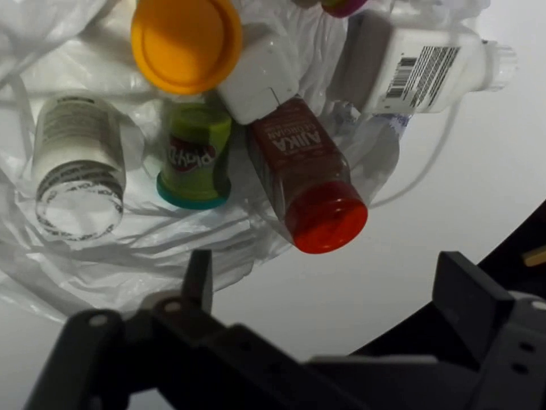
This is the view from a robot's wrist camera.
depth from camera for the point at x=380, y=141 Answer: 29 cm
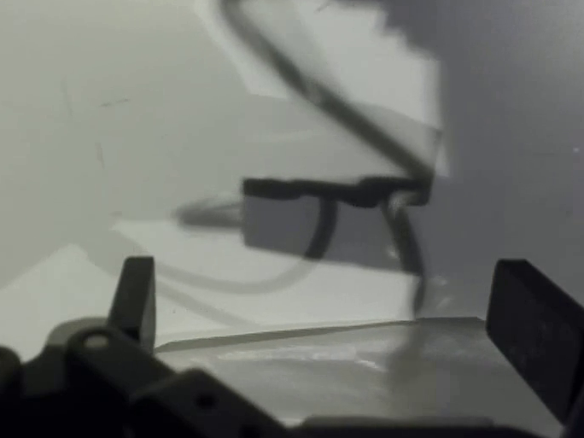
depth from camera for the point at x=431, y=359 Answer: 25 cm
